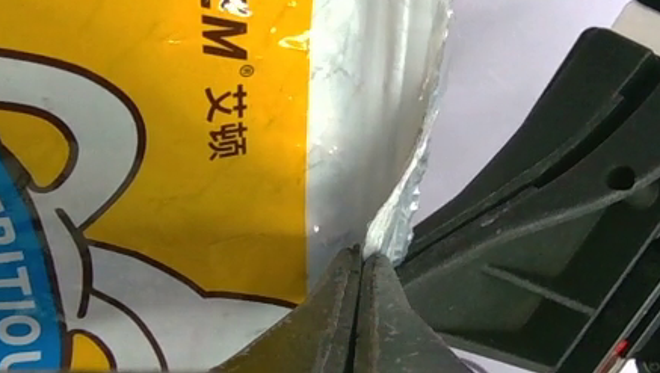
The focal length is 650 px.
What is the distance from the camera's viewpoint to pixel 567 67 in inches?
7.93

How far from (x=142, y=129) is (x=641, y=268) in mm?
147

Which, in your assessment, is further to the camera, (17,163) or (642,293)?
(642,293)

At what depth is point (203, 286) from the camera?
142mm

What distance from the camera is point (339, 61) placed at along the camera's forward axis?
0.121 meters

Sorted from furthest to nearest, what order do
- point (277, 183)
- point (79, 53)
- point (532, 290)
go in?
point (532, 290) → point (277, 183) → point (79, 53)

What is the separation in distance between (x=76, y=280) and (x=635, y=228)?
0.146 metres

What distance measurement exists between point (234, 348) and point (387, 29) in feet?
0.266

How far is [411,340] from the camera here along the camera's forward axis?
0.299 ft

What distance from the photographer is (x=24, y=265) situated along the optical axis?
13.2cm

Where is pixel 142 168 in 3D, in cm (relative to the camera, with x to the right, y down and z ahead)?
(-3.4, -0.3, 12.5)

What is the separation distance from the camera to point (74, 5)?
0.106 m

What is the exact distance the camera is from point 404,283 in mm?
161

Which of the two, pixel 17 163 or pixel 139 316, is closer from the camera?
pixel 17 163

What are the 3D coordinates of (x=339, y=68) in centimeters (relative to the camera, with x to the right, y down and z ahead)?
(0.2, -2.2, 12.2)

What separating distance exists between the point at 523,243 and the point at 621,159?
0.037 m

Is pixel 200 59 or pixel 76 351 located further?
pixel 76 351

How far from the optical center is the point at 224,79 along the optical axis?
118 mm

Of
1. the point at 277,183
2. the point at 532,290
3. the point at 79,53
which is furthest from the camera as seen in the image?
the point at 532,290

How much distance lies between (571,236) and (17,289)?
0.140 meters

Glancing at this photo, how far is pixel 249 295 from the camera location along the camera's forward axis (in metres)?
0.145

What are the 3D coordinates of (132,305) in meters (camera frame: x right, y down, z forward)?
(-0.042, 0.025, 0.143)

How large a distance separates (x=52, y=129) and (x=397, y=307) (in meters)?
0.066
